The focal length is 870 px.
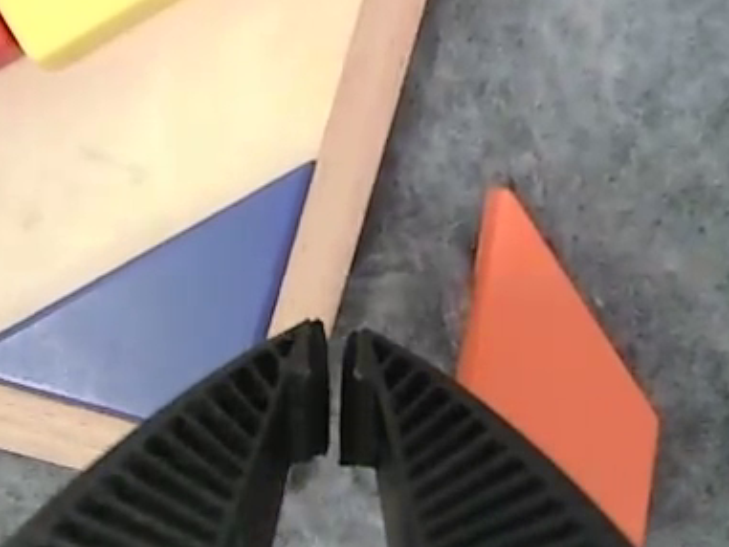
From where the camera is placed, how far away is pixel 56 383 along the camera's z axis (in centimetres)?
14.5

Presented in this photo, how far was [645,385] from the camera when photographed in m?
0.155

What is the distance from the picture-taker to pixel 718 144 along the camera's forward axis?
15.1 centimetres

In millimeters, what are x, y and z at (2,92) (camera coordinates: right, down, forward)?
(-62, -31, 147)

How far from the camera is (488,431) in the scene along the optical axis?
0.104m

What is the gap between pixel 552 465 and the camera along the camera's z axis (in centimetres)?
9.9

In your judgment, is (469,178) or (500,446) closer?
(500,446)

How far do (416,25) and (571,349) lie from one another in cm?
5.9

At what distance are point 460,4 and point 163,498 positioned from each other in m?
0.096

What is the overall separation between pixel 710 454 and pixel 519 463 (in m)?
0.072

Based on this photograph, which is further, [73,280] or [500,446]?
[73,280]

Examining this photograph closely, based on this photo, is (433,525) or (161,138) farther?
(161,138)

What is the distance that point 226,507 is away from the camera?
9.5 centimetres

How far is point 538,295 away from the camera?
14.3 cm

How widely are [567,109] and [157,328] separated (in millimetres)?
79

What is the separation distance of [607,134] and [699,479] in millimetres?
63

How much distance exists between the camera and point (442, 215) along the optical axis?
151 mm

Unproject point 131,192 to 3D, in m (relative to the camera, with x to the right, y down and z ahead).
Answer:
(-0.040, -0.014, 0.150)

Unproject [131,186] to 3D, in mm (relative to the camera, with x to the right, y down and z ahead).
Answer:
(-40, -15, 149)

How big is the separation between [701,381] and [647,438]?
1.6 centimetres

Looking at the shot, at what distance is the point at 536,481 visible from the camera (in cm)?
9.7
